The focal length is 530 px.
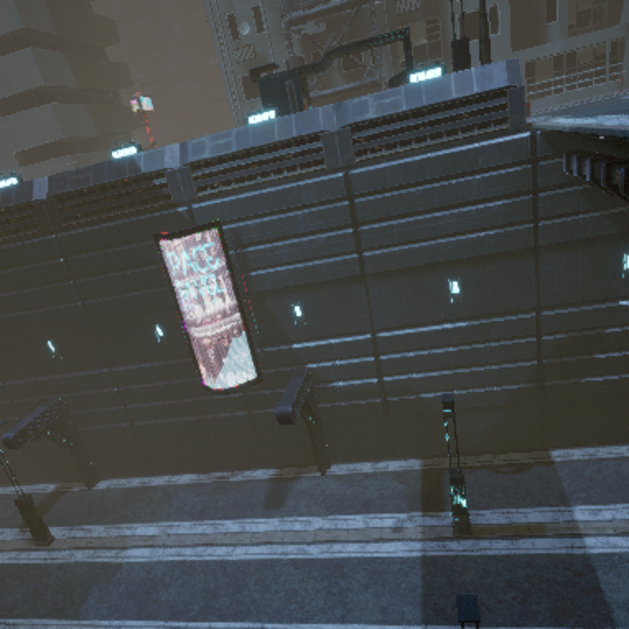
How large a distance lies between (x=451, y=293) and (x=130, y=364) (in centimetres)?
1410

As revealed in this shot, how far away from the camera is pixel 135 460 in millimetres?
25125

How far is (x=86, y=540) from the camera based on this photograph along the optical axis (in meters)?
21.1

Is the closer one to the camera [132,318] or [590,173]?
[590,173]

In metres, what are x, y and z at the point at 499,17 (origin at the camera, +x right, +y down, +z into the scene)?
(9.33, -14.67, 29.48)

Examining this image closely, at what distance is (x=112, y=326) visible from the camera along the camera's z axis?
901 inches

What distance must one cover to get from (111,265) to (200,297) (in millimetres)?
3858

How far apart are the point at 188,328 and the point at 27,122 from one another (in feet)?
75.1

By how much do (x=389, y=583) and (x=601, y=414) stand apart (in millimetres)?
10830

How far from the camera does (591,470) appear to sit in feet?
63.4

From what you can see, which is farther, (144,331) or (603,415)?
(144,331)

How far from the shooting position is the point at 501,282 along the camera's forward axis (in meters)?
19.4

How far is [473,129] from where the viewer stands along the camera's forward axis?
60.5 ft

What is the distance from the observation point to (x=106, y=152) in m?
39.7

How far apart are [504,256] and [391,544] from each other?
1087 cm

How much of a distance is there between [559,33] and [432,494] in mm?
25347

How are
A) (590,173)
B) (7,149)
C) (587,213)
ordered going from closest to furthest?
1. (590,173)
2. (587,213)
3. (7,149)

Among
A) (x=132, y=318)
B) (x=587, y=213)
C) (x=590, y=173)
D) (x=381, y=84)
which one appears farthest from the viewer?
(x=381, y=84)

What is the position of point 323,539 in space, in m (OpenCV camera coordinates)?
(0.33, 8.34, 18.39)

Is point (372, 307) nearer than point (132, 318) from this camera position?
Yes

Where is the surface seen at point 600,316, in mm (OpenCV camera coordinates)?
(10052, 237, 18996)

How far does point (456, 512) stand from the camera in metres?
17.0

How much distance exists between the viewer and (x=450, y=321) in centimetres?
2034
